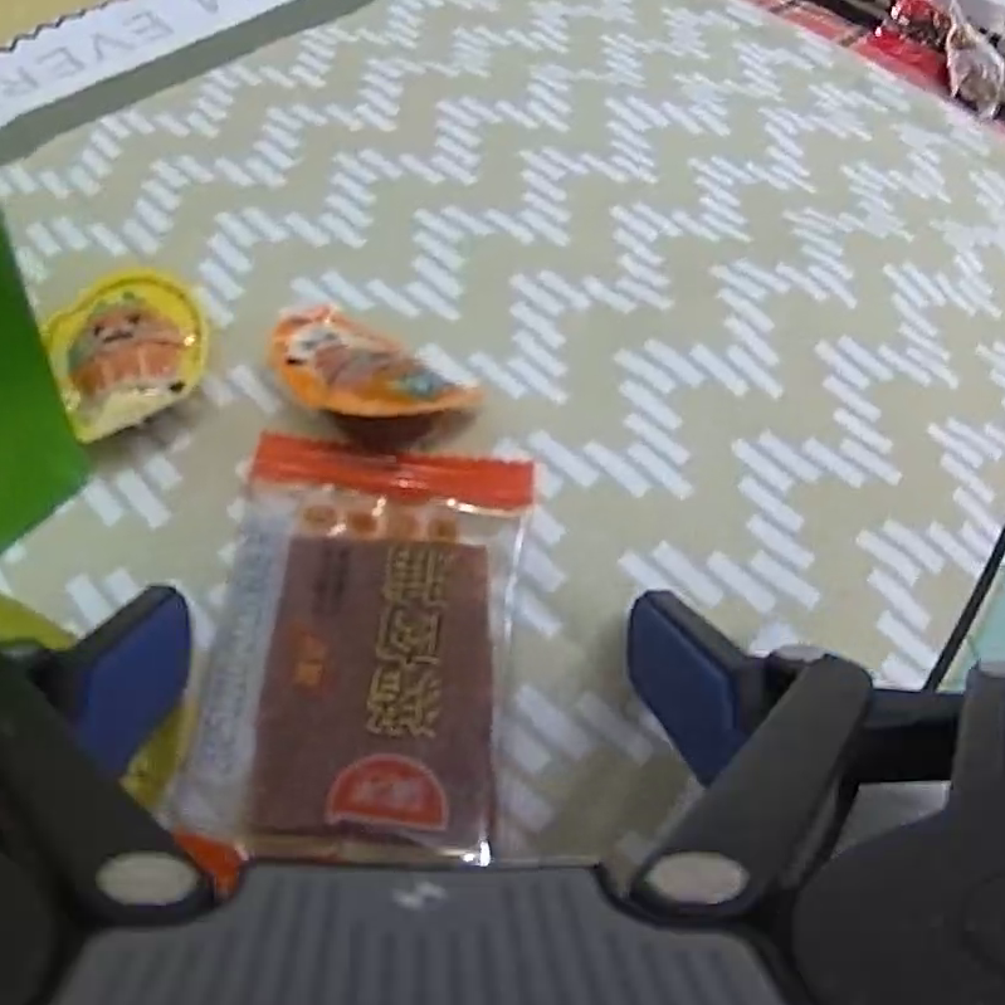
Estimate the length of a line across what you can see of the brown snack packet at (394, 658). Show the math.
True size ≈ 5.0 cm
Edges: (213, 636), (499, 672)
Size in the image = √((499 - 213)² + (672 - 636)²) = 288 px
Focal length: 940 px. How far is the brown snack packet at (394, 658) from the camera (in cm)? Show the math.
Distance from the camera = focal length × true size / size in the image = 940 × 5.0 / 288 = 16.3 cm
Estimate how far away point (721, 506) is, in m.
0.183
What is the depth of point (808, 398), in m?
0.204
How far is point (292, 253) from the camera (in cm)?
23.0
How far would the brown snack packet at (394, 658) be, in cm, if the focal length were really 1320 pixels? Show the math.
Distance from the camera = focal length × true size / size in the image = 1320 × 5.0 / 288 = 22.9 cm
